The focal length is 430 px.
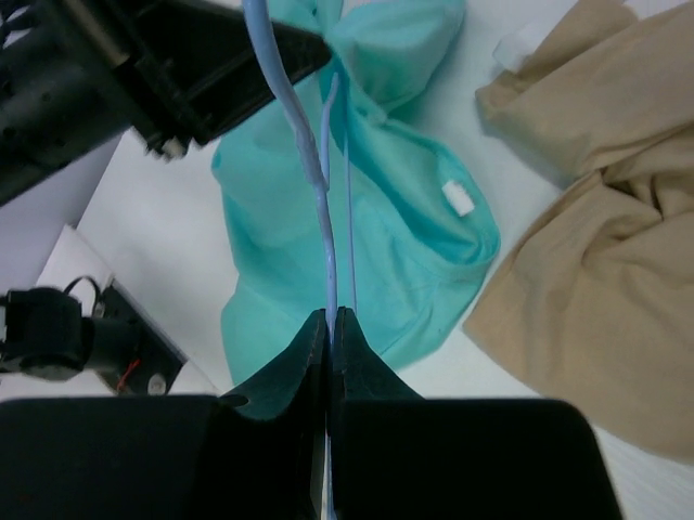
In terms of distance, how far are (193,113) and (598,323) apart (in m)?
0.276

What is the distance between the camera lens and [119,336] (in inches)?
19.48

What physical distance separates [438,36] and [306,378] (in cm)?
31.3

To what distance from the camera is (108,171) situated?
0.660 meters

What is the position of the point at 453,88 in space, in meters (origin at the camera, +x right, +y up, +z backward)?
(0.093, 0.156, -0.380)

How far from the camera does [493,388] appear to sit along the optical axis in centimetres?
31.0

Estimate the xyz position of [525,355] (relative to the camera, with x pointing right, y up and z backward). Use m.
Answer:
(0.123, -0.064, -0.297)

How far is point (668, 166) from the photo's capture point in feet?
0.829

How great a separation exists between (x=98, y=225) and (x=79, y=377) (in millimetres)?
221

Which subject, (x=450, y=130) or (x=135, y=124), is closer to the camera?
(x=135, y=124)

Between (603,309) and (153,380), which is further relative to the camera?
(153,380)

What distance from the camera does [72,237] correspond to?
66.9 centimetres

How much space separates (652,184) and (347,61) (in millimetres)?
211

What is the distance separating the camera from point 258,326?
409mm

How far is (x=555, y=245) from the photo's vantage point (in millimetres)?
280

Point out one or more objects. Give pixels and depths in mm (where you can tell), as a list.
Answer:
- hanger wire (315,164)
- t-shirt (369,249): 347 mm

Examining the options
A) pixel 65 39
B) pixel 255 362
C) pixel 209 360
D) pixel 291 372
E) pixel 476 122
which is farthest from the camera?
pixel 209 360

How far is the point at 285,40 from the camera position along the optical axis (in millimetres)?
218
